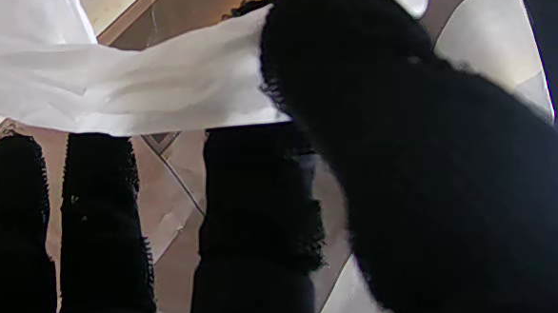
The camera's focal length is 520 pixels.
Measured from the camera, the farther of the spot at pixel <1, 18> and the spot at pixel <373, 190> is the spot at pixel <1, 18>.
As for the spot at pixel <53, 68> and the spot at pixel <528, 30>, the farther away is the spot at pixel <528, 30>.
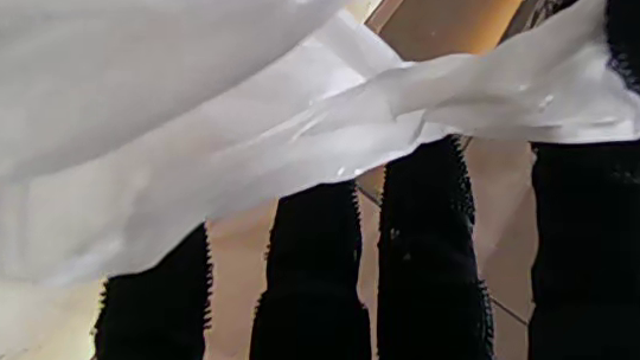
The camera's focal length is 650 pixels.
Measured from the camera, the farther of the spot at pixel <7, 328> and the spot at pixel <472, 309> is the spot at pixel <7, 328>.
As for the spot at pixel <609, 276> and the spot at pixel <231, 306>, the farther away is the spot at pixel <231, 306>.
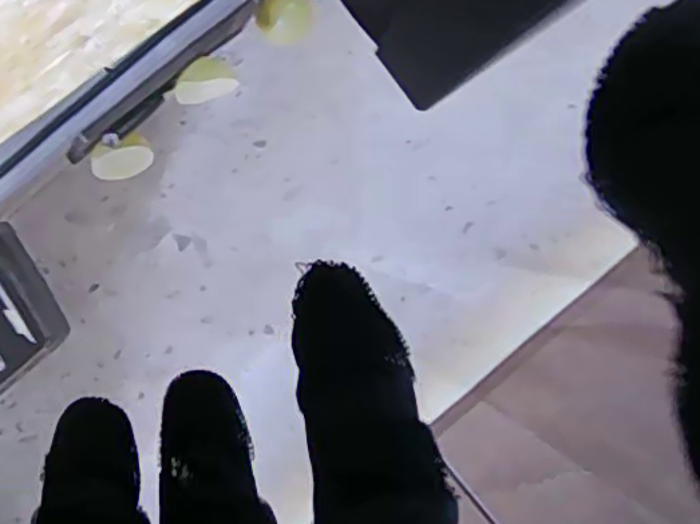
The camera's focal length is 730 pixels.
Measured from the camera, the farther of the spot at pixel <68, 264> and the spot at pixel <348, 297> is the spot at pixel <68, 264>.
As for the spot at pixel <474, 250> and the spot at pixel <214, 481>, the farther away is the spot at pixel <474, 250>.
